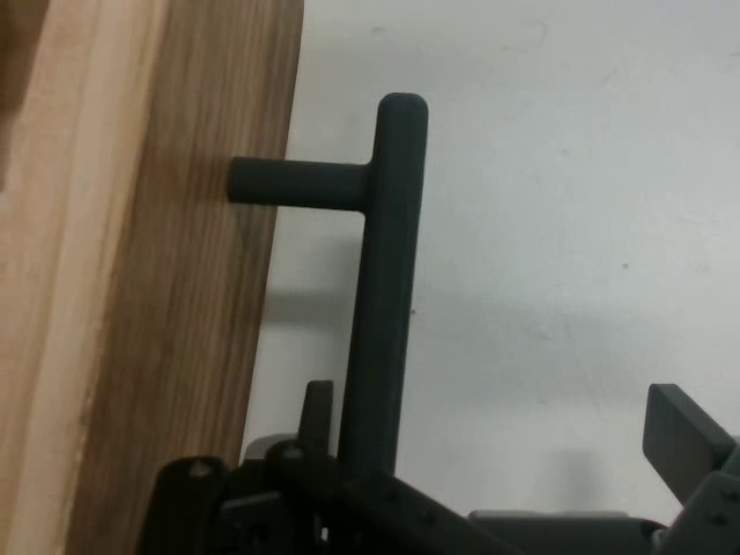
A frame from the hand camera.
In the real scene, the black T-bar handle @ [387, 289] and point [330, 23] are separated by 175 millimeters, point to point.
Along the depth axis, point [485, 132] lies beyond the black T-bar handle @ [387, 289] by 108 millimeters.
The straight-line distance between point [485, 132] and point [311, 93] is 75 millimeters.
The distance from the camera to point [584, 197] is 265 millimeters.
